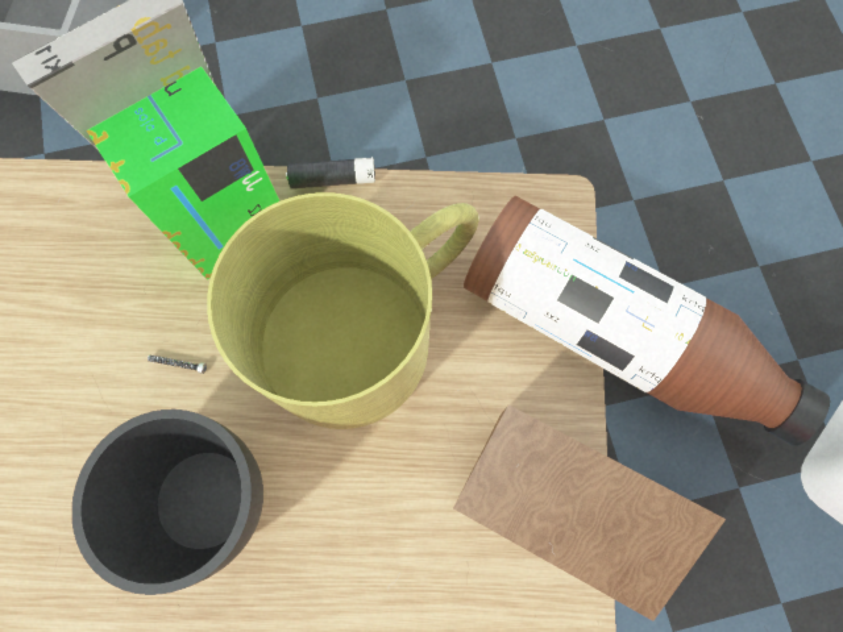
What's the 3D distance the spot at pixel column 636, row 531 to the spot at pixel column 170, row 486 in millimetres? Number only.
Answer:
232
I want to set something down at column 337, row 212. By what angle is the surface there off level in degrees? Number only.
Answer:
89
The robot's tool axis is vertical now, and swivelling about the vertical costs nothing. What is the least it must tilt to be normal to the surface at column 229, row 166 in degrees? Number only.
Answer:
90
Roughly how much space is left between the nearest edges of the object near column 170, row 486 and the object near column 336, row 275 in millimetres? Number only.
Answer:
22
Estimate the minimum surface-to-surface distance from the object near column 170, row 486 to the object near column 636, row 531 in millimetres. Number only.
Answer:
94
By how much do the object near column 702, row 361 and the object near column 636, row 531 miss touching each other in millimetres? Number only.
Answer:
40
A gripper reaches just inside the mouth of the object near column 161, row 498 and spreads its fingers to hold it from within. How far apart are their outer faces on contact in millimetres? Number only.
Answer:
68
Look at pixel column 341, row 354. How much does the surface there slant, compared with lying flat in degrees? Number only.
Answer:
0
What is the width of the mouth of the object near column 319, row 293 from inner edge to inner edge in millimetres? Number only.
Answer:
91
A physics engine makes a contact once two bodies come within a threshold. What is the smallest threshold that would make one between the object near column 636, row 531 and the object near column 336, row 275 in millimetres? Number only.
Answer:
46
